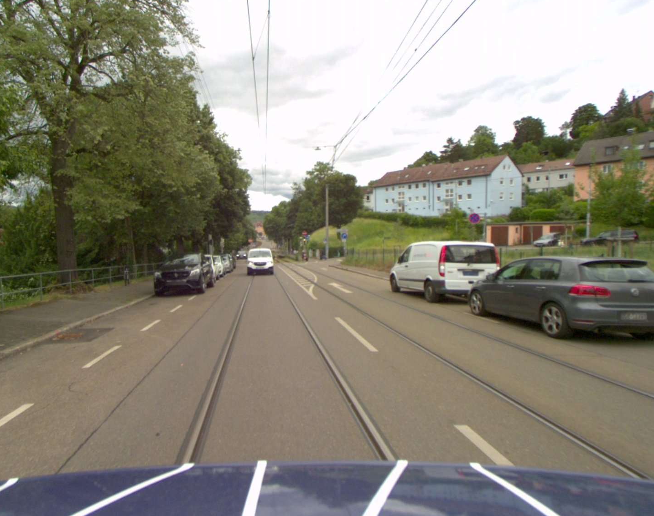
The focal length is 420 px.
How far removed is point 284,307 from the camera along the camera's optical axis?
40.8 feet

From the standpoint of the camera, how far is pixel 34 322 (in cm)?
929

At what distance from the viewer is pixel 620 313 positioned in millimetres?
7415

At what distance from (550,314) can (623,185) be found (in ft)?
27.9

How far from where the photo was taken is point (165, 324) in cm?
974

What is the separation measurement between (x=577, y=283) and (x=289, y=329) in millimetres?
5252

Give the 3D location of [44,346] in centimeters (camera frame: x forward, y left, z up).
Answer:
(741, 559, -175)

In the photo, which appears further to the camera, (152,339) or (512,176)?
(512,176)

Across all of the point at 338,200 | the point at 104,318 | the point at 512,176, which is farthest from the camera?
the point at 512,176

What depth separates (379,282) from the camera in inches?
918

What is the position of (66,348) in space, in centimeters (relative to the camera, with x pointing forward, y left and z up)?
(746, 513, -178)

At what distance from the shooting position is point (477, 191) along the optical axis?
273ft

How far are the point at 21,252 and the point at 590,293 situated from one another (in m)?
42.0

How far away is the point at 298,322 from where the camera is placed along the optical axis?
32.4 ft

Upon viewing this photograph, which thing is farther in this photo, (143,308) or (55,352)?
(143,308)

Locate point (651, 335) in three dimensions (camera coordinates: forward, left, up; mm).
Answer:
(7334, -4912, -1192)

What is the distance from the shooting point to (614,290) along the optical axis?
7.60m

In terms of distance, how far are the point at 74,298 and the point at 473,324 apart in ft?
41.4

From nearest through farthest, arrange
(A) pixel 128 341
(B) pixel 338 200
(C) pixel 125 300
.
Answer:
(A) pixel 128 341
(C) pixel 125 300
(B) pixel 338 200

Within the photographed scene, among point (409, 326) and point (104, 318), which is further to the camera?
point (104, 318)

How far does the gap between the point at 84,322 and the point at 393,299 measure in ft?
32.1

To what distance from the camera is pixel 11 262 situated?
3272 cm

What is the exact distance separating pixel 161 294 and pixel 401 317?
31.3ft
